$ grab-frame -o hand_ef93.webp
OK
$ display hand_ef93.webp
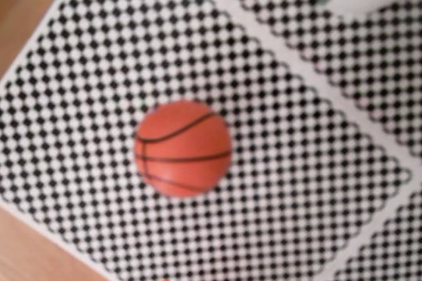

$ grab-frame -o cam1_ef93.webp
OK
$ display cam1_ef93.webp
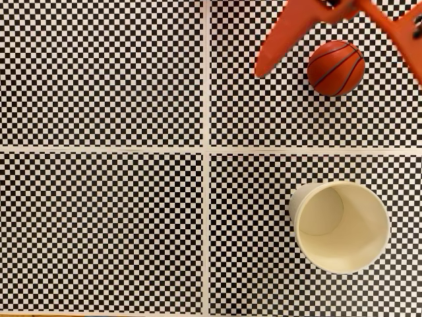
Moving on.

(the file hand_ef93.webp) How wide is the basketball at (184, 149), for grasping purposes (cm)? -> It's about 5.6 centimeters across.
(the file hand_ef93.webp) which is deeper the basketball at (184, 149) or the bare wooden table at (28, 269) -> The bare wooden table is the farther one.
